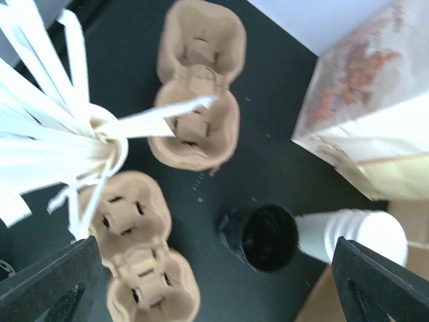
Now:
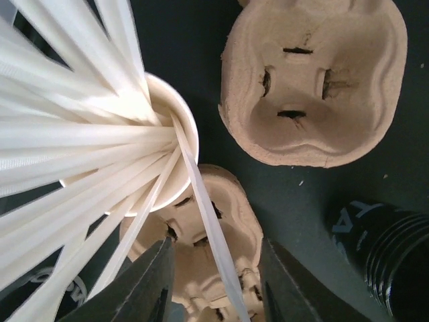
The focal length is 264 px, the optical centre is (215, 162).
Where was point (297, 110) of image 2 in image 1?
[193, 141]
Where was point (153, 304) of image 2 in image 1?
on the gripper
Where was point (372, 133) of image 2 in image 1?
[226, 149]
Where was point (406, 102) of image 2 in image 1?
[261, 154]
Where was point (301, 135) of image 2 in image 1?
[192, 149]
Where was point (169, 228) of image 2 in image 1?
[105, 218]
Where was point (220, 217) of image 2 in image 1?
[142, 214]
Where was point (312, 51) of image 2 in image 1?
[200, 112]
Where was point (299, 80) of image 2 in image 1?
[193, 126]
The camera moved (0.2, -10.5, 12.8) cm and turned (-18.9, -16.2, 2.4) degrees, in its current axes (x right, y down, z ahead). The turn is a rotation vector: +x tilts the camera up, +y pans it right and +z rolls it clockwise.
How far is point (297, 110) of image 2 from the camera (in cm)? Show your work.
Match in image 1: (193, 141)
Lens distortion: small
With the camera's turn undone = (193, 141) rotated by (18.9, 16.2, -2.4) degrees = (268, 45)
Disparity in y = 45 - 110 = -65 px
Pixels from centre = 45 - 162 = -117 px
Depth = (focal length * move down - pixels from centre * move ahead) / disparity = (264 * (-10.5) - (-117) * 12.8) / (-65) = (-2772 - (-1497.6)) / (-65) = -1274.4 / (-65) = 19.6 cm
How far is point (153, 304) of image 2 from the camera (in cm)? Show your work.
Match in image 1: it moves with the camera, so can't triangulate
Depth by eye ~ 7.1 cm
